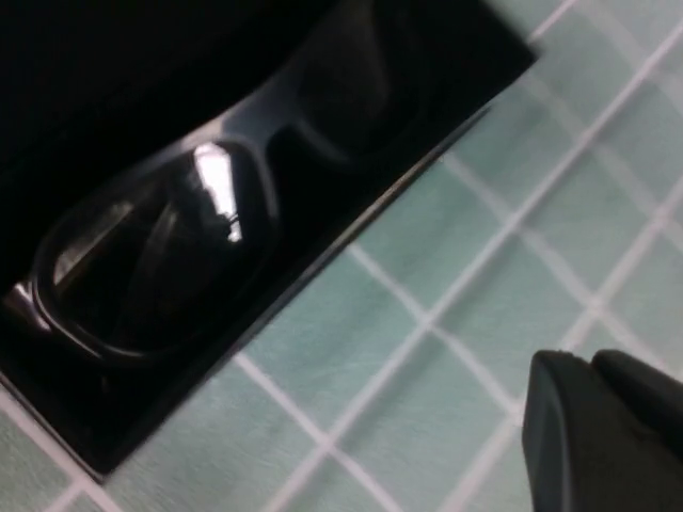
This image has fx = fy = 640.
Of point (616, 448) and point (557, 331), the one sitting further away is point (557, 331).
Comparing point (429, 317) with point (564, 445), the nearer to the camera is point (564, 445).
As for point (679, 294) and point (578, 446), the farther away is point (679, 294).
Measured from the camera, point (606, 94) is 208 mm away.
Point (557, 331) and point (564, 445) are 109 mm apart.
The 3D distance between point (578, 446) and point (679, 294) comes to 139 mm.
